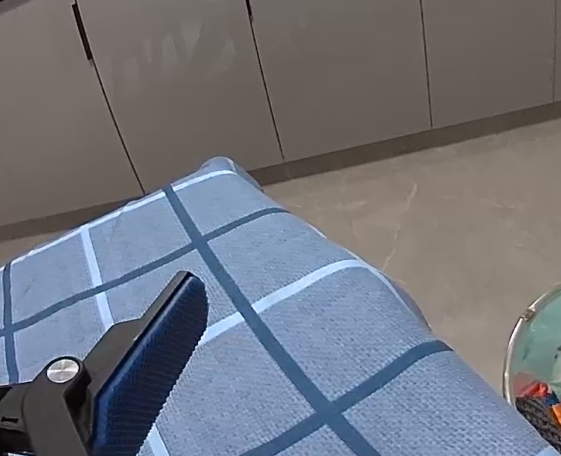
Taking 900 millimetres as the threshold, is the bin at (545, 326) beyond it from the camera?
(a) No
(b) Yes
a
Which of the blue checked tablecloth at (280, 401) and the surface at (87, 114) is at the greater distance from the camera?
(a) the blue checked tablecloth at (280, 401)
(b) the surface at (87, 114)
b
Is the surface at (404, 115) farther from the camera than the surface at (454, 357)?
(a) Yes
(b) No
a
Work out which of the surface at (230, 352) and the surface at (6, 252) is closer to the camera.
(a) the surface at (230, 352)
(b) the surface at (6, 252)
a
